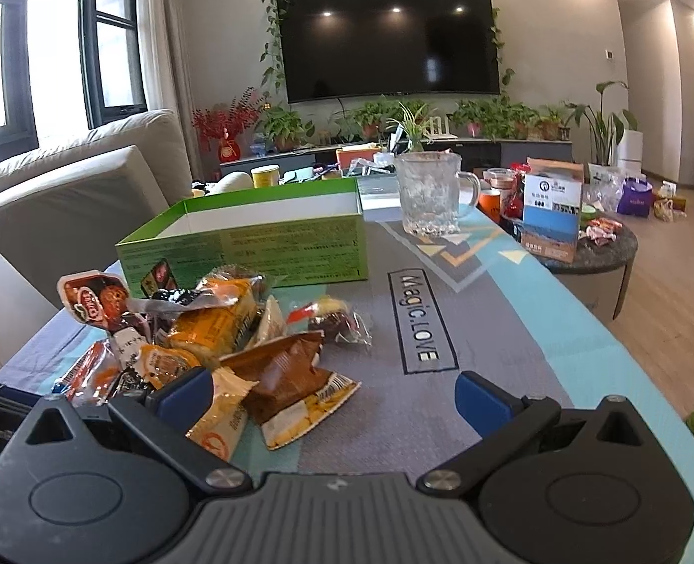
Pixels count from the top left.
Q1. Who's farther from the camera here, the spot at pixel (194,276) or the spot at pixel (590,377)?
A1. the spot at pixel (194,276)

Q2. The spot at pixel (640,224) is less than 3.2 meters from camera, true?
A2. yes

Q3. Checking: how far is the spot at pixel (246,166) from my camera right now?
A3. 2.45 meters

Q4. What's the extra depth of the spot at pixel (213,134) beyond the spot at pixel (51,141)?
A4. 1.15 meters

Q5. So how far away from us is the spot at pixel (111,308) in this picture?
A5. 0.23 meters

